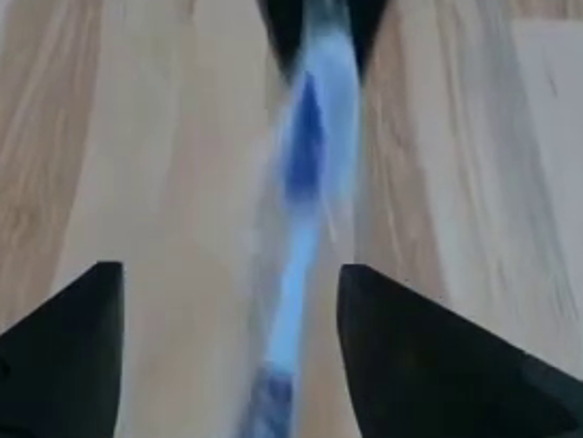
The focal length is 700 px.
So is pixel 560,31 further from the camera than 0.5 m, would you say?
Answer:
no
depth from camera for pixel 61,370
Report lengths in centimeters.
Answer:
about 6.7 cm
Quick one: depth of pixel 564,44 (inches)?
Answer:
about 15.5 in
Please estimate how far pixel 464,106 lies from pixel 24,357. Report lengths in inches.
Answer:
about 12.8 in
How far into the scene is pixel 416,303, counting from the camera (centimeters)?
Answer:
about 9.4 cm
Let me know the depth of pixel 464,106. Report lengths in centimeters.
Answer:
about 36.6 cm
